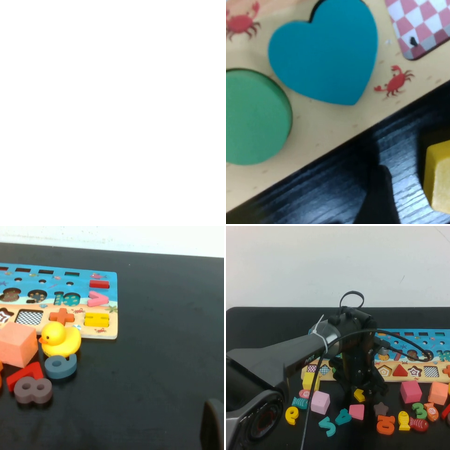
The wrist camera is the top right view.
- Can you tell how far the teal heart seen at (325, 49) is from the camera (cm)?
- Roughly 9.2 centimetres from the viewpoint.
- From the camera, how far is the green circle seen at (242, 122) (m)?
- It's 0.100 metres away.
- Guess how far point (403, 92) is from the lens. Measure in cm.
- Looks like 10.3 centimetres.
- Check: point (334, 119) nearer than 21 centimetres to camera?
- yes
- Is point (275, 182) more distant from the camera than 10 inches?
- no
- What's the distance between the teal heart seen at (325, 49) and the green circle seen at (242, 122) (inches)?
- Roughly 1.5 inches.
